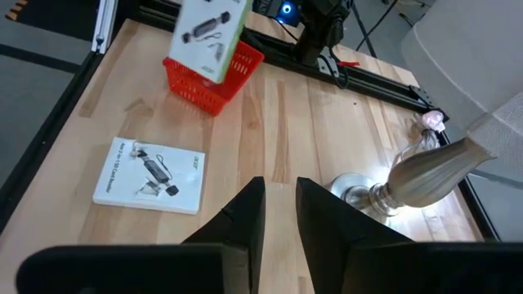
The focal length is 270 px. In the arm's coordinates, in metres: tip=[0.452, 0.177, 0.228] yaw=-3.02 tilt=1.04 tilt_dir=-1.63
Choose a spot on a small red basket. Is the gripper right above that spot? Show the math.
Small red basket: pixel (209, 95)
Going straight down, the gripper lands at: (206, 291)
Offset right in the picture: about -0.034 m
Offset up in the picture: about 0.255 m
Picture right, in the arm's axes = (cos(yaw), sin(yaw)) = (cos(-3.02), sin(-3.02)) = (-0.993, -0.121)
Picture up, in the arm's axes = (-sin(yaw), cos(yaw)) = (0.121, -0.993)
Move = offset right * picture right + offset up * picture up = -0.034 * (-0.993, -0.121) + 0.255 * (0.121, -0.993) = (0.065, -0.249) m
Goal = tip + move = (0.452, 0.177) + (0.065, -0.249) = (0.517, -0.072) m
Length of the move = sqrt(0.065^2 + (-0.249)^2) = 0.257 m
Lined up (within 0.02 m)? 0.257 >= 0.02, so no
